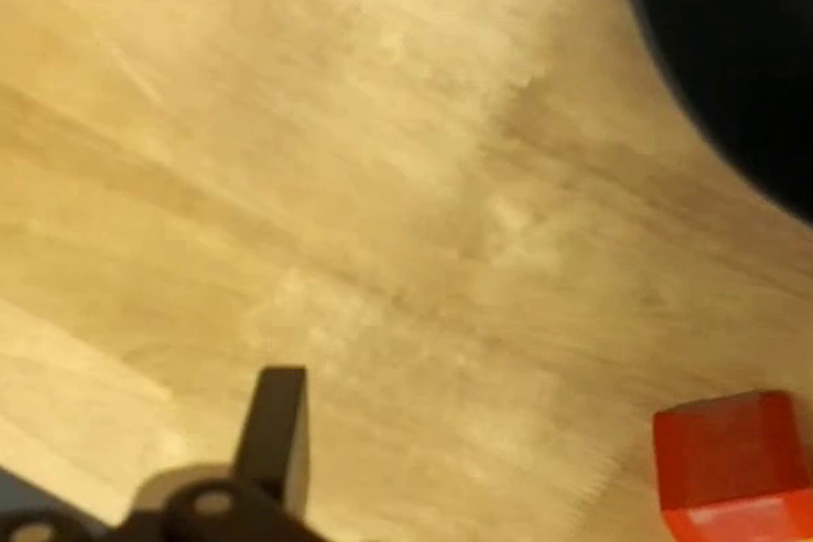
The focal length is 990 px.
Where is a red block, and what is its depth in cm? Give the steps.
Position in the image: (740, 506)
Opposite edges: (658, 488), (806, 460)
Span in pixels = sqrt((806 - 658)**2 + (488 - 460)**2) = 151 px
True span ~ 4.0 cm
Depth = focal length * true span / span in pixels = 990 * 4.0 / 151 = 26.2 cm
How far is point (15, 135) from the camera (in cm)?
32.7
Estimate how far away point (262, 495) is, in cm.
11.6
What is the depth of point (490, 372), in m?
0.314
